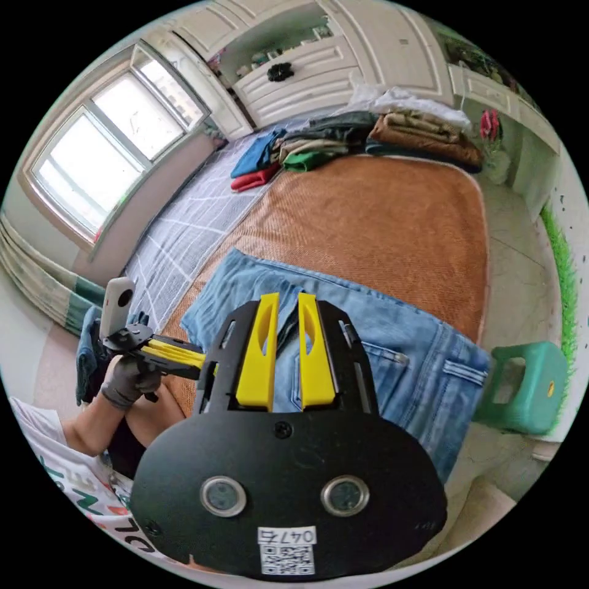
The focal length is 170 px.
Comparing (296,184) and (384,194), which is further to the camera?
(296,184)

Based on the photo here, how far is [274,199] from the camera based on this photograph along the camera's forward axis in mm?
454

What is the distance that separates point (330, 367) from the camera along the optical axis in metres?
0.071

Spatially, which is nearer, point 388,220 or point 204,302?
point 388,220

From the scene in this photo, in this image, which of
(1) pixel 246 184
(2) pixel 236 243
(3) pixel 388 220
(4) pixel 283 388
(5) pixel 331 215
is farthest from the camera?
(1) pixel 246 184

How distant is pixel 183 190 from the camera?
117.0cm

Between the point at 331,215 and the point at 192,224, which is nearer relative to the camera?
the point at 331,215

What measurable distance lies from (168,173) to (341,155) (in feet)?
5.285

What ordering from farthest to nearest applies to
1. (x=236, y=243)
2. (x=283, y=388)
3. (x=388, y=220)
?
(x=236, y=243) > (x=388, y=220) > (x=283, y=388)

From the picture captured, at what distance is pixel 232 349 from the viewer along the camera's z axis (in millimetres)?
76

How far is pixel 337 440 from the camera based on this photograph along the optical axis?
4.1 centimetres

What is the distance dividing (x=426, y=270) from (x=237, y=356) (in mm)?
274

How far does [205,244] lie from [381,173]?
1.845 ft

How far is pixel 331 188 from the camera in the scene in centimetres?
38.0

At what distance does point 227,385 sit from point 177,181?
1919mm

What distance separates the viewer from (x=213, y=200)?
68.5 centimetres

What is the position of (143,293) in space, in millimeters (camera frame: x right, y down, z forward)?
(-694, -22, 600)

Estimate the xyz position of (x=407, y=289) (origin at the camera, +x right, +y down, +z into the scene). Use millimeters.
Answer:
(159, -13, 217)

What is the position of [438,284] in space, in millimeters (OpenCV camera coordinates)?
(207, -20, 199)

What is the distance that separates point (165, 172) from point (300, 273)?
1.786m

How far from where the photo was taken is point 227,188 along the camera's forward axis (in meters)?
0.676

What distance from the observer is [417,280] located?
8.49 inches

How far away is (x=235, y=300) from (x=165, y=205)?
1615mm
